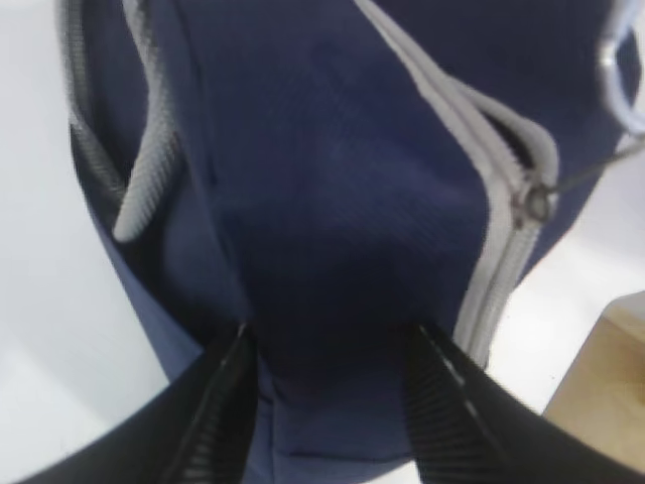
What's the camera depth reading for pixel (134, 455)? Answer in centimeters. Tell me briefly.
The distance from the camera to pixel (134, 455) is 6.6 centimeters.
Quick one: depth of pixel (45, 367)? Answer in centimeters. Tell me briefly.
Pixel (45, 367) has a depth from the camera of 28.0 centimeters.
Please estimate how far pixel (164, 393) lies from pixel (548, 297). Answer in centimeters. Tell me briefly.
Pixel (164, 393) and pixel (548, 297) sit about 35.8 centimeters from each other.
